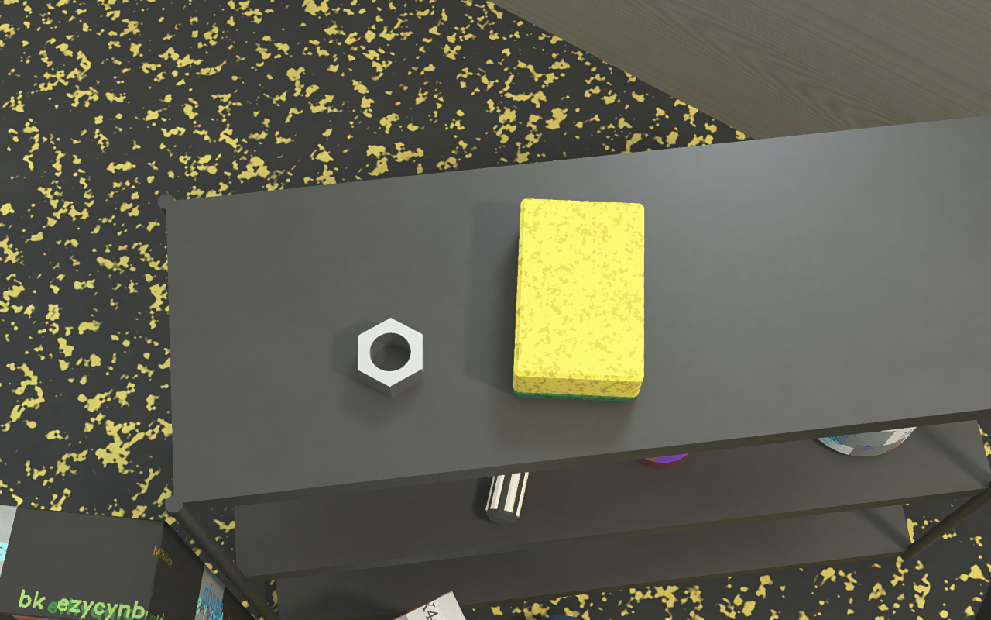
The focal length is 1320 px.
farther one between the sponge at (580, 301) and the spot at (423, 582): the spot at (423, 582)
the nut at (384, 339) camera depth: 0.674m
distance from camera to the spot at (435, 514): 0.829m
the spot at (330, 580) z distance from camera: 0.989m
